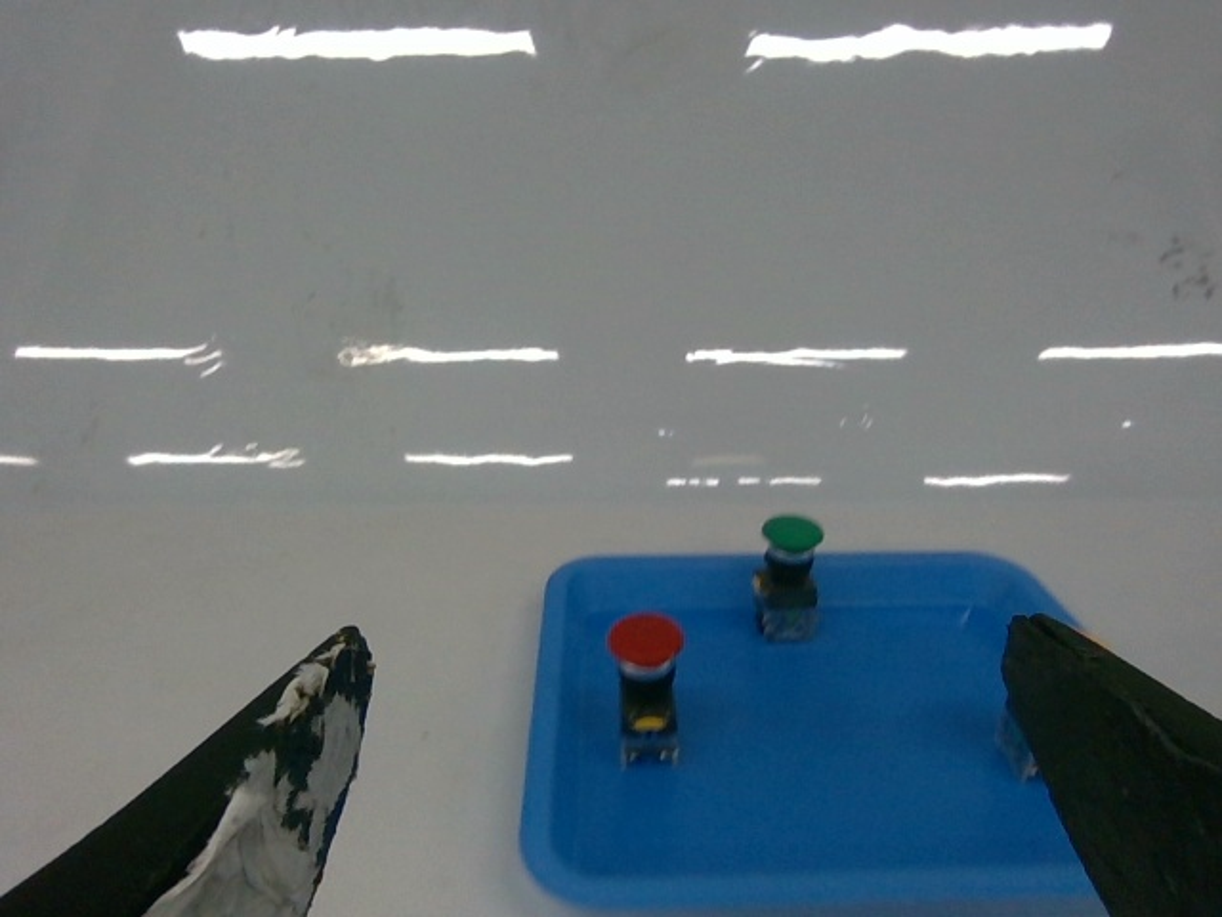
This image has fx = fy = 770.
Measured across, the red button @ (646,639) comes to 37 millimeters.
Of the red button @ (646,639) and the green button @ (791,533), the one sitting further away is the green button.
